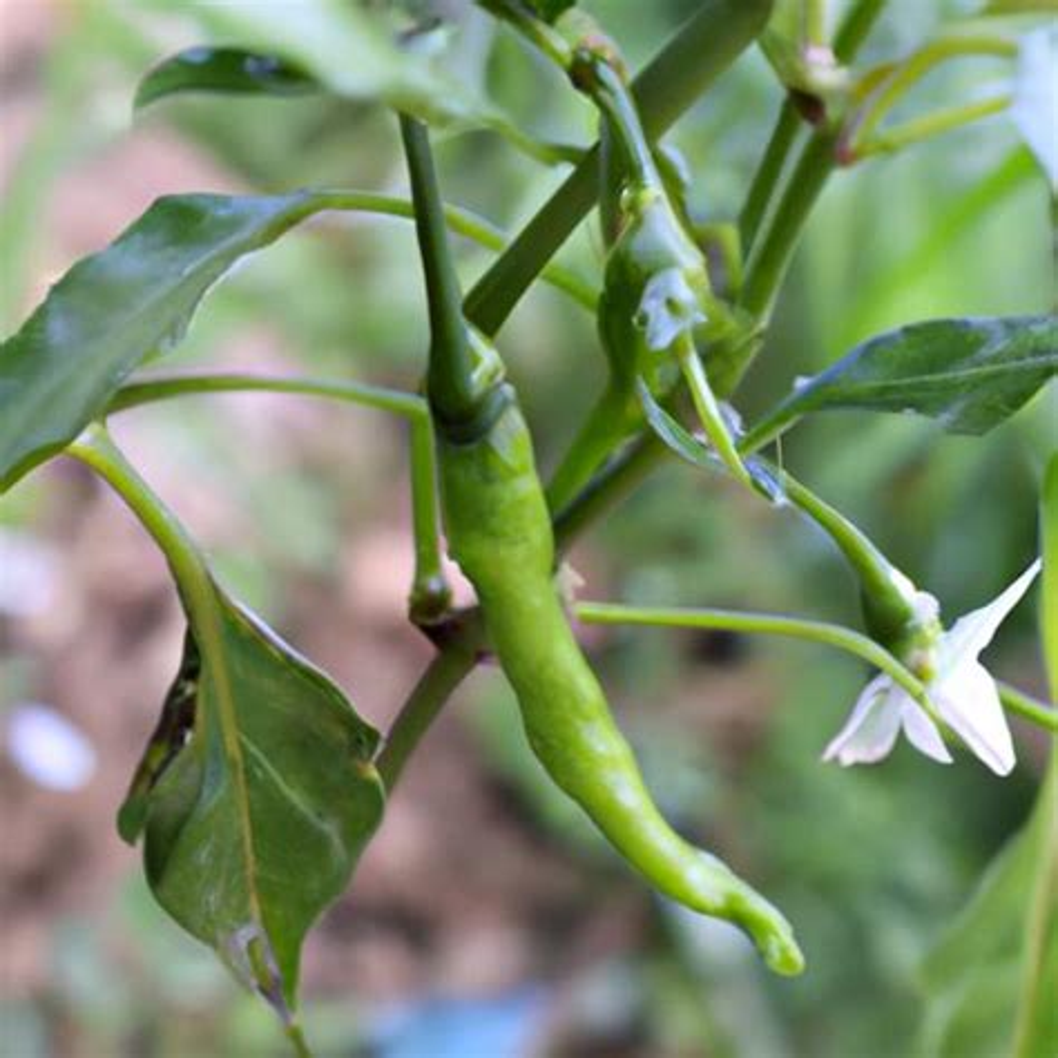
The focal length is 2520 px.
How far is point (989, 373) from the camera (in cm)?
19.6
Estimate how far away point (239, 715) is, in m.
0.22
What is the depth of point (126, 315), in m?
0.20
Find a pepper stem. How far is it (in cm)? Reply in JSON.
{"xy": [438, 286], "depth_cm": 19.0}
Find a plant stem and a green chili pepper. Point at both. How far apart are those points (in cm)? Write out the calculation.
Plant stem: pixel (757, 626), depth ≈ 20.7 cm
Green chili pepper: pixel (536, 614), depth ≈ 19.4 cm
Gap across the image ≈ 1.8 cm
Depth gap = 20.7 − 19.4 = 1.3 cm
Total distance = √(gap across the image² + depth gap²) = √(1.8² + 1.3²) = 2.2 cm
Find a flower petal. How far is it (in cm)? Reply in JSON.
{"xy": [976, 715], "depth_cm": 19.8}
